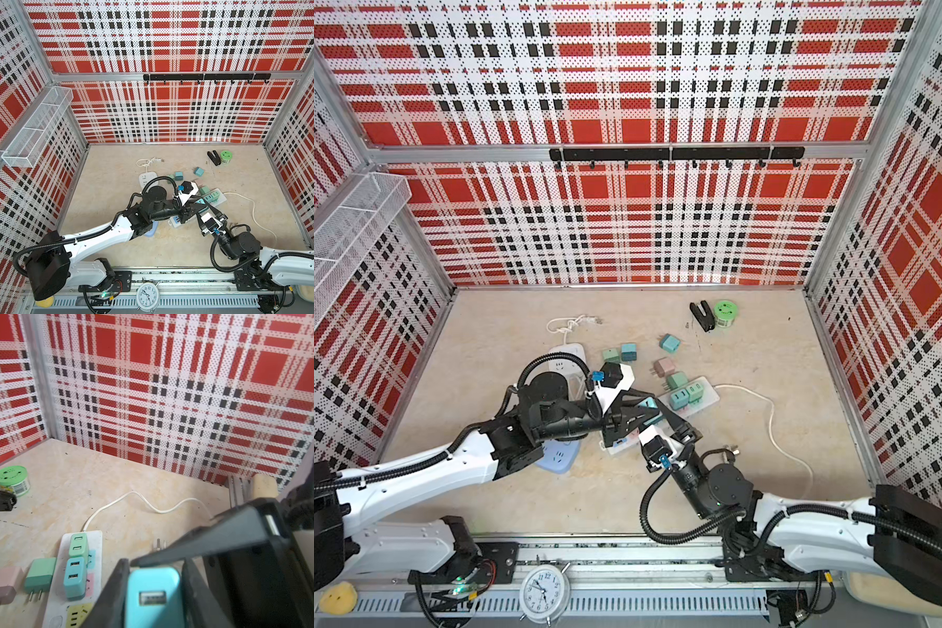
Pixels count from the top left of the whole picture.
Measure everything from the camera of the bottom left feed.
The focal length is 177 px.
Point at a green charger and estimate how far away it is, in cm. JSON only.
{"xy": [39, 575], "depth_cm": 29.8}
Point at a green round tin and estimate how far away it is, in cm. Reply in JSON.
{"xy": [12, 479], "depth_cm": 43.1}
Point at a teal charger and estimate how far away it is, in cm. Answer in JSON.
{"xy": [75, 576], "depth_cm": 26.2}
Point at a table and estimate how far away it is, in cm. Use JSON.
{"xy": [146, 482], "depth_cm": 56.5}
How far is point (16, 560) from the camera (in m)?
0.34
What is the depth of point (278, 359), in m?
0.46
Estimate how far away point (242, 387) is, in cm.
50.9
